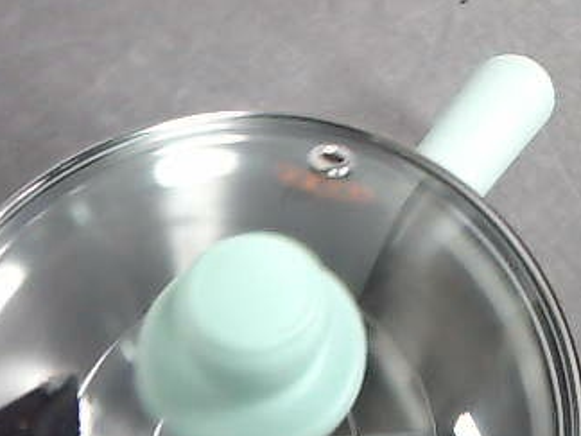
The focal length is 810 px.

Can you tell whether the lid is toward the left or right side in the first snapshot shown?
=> right
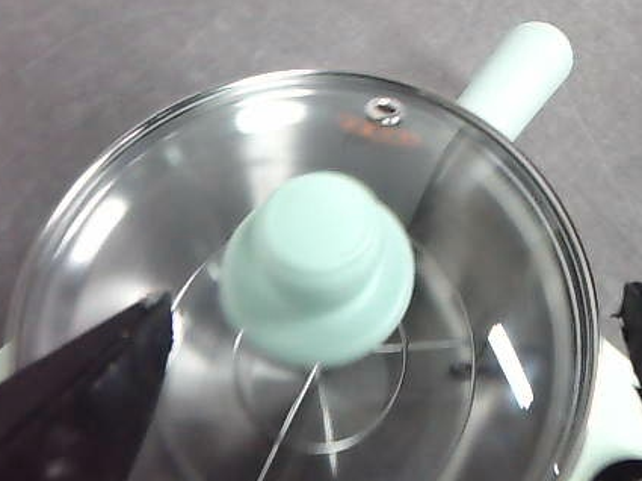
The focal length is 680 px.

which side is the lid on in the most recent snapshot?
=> right
